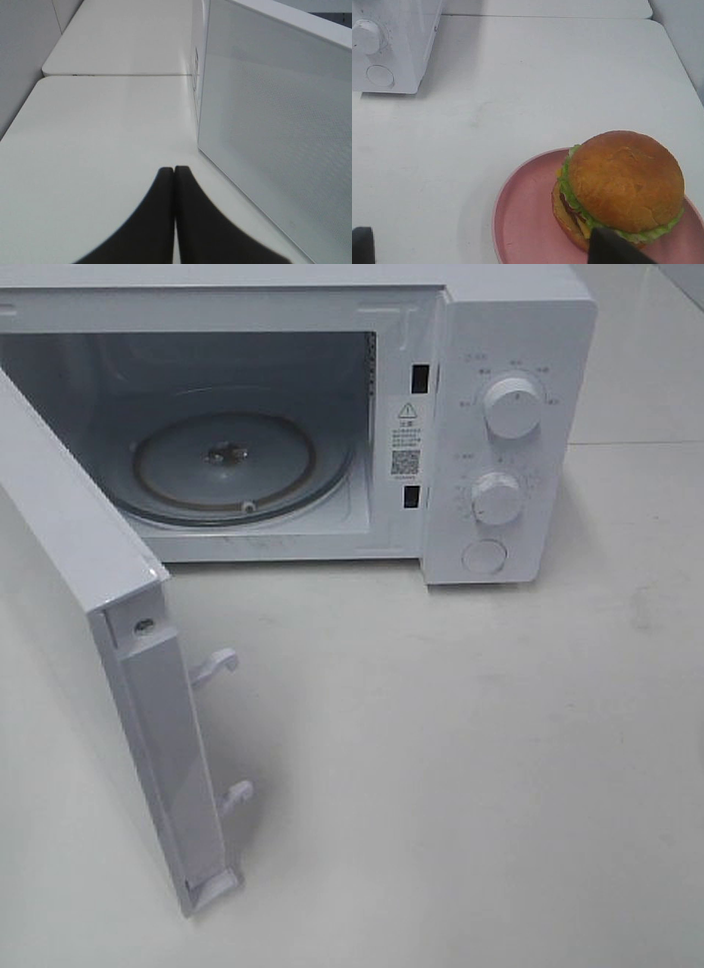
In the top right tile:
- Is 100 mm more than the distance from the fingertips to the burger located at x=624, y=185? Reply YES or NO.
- NO
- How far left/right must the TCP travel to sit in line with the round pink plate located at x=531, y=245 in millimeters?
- It's 53 mm right.
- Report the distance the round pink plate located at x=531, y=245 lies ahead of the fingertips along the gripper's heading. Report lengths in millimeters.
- Roughly 214 mm ahead of the tips.
